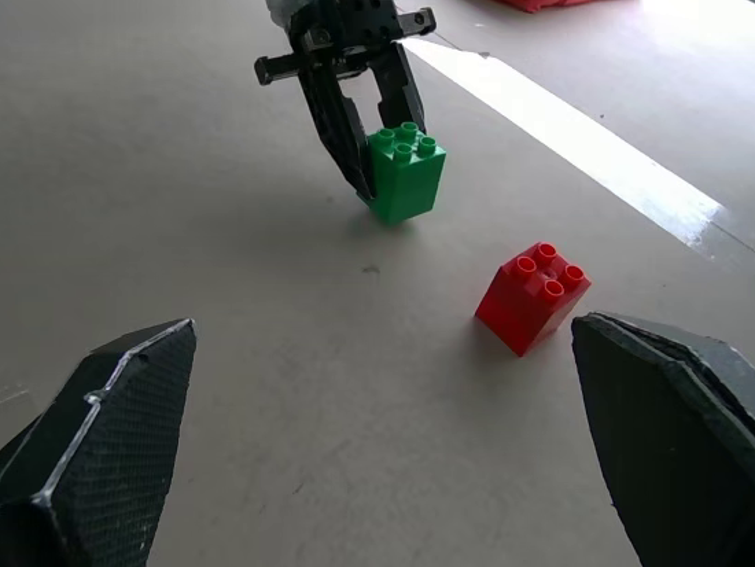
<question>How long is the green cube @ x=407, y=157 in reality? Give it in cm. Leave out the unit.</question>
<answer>5.0</answer>
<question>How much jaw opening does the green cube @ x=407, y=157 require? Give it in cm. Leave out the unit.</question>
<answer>3.4</answer>
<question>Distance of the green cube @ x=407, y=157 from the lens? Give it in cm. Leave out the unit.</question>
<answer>26.3</answer>
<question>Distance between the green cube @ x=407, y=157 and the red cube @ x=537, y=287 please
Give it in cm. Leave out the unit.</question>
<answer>8.8</answer>
